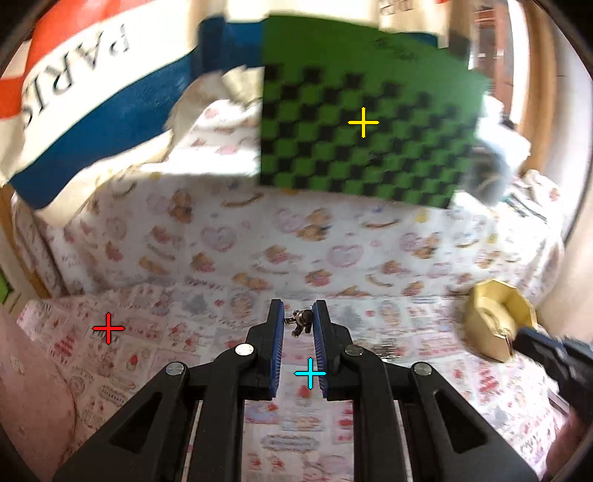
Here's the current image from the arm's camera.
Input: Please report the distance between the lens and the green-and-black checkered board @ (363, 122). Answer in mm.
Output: The camera is 131 millimetres from the green-and-black checkered board @ (363, 122).
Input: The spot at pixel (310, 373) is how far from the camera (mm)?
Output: The camera is 187 millimetres from the spot at pixel (310, 373).
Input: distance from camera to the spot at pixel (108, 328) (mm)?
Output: Depth: 192 millimetres.
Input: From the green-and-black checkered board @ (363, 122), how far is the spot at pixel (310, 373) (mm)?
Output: 210 millimetres
